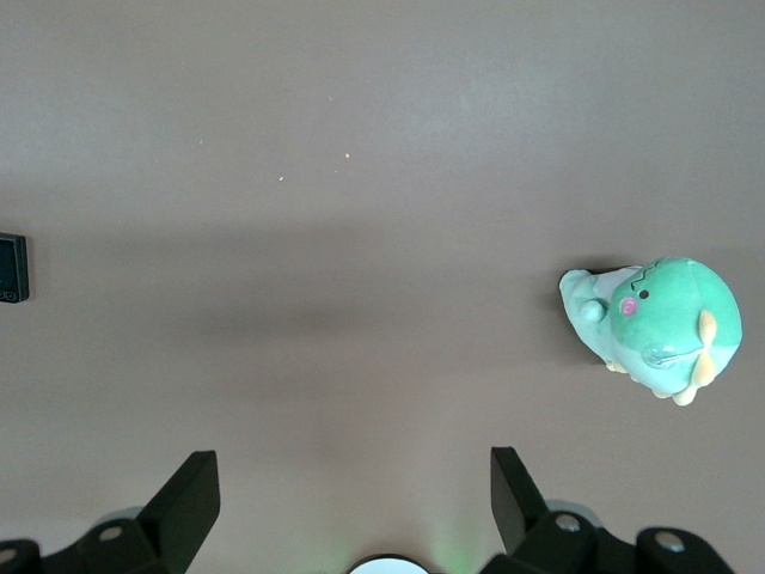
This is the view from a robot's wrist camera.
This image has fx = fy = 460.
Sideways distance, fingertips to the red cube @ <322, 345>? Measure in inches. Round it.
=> Red cube not visible.
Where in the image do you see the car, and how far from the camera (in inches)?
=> Car not found.
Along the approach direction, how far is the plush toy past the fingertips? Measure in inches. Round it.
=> 9 inches.
